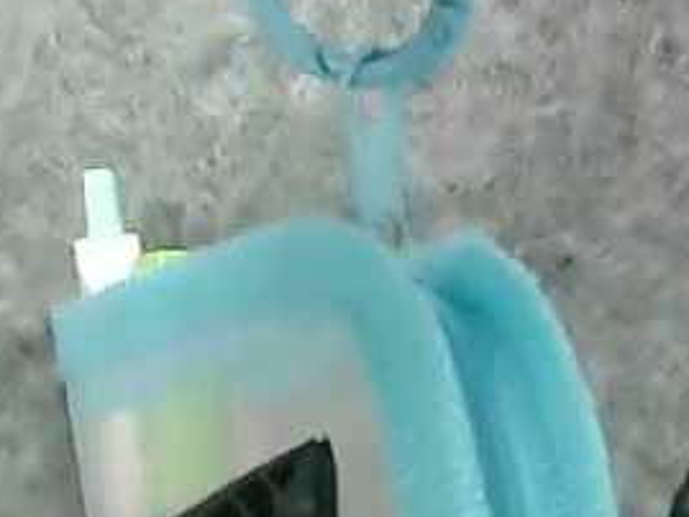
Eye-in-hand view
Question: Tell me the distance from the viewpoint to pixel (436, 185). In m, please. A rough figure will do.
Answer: Pixel (436, 185) sits 0.23 metres from the camera.

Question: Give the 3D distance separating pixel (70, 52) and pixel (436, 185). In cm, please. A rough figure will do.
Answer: The distance from pixel (70, 52) to pixel (436, 185) is 7 centimetres.

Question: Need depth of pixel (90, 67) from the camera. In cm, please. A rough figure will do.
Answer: The distance from the camera to pixel (90, 67) is 22 centimetres.

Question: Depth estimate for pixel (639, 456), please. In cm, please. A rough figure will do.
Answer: The z-distance from the camera to pixel (639, 456) is 23 centimetres.

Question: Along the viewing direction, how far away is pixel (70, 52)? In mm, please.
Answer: The distance from the camera to pixel (70, 52) is 220 millimetres.

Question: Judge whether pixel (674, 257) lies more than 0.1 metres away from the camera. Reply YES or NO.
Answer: YES

